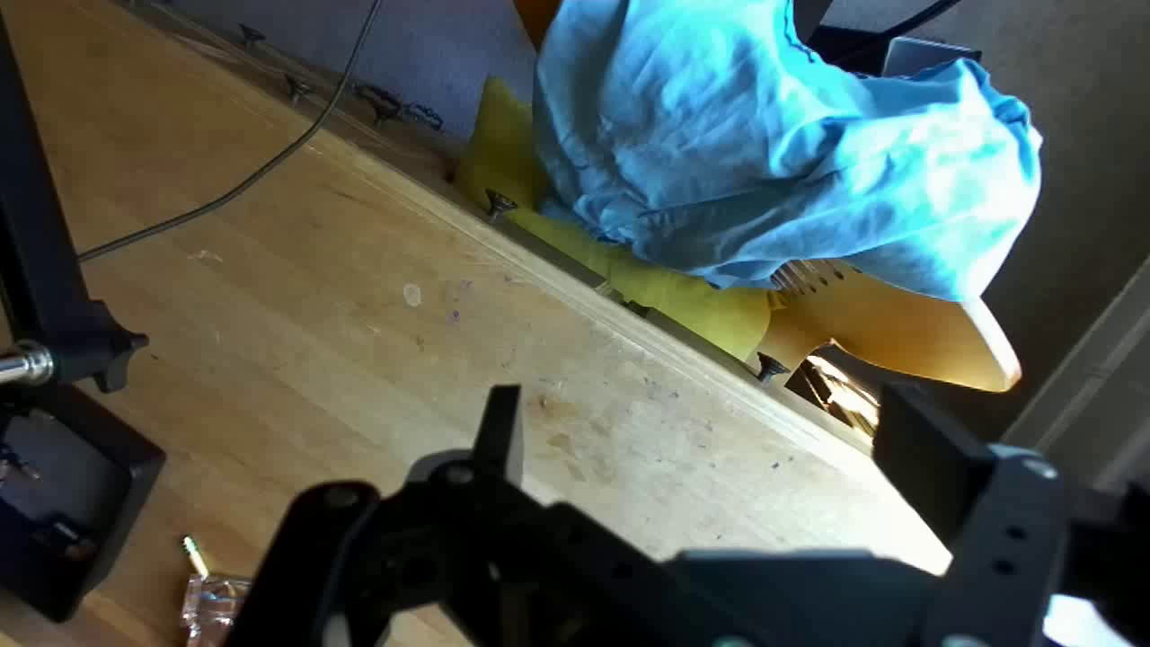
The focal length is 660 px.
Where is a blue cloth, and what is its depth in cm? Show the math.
Position in the image: (774, 145)
Edges: (535, 130), (1039, 161)
Size in the image = √((1039 − 535)² + (161 − 130)²) = 505 px
Actual size ≈ 33.8 cm
Distance from the camera = focal length × actual size / size in the image = 660 × 33.8 / 505 = 44.2 cm
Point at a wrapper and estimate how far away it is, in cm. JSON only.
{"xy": [213, 603], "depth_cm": 57.4}
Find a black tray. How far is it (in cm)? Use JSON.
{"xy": [135, 504], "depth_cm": 55.3}
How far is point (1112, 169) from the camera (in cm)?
107.3
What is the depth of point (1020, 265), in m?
1.142
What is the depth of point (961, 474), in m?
0.126
